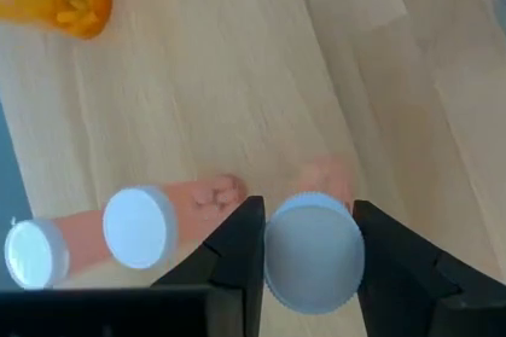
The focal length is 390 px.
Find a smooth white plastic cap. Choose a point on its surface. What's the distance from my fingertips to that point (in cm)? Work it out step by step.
Where the fingertips would meet: pixel (315, 219), depth: about 11.0 cm
Smooth white plastic cap: pixel (139, 215), depth: about 12.5 cm
Forward = object depth - fingertip depth = 12.5 - 11.0 = 1.5 cm
Right of the fingertips: about -5.5 cm
Down from the fingertips: about 0.2 cm
Total distance = sqrt(forward^2 + right^2 + down^2) = sqrt(1.5^2 + (-5.5)^2 + 0.2^2) = 5.7 cm
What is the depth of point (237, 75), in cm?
17.7
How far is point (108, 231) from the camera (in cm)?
12.9
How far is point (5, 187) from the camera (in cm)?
184.2
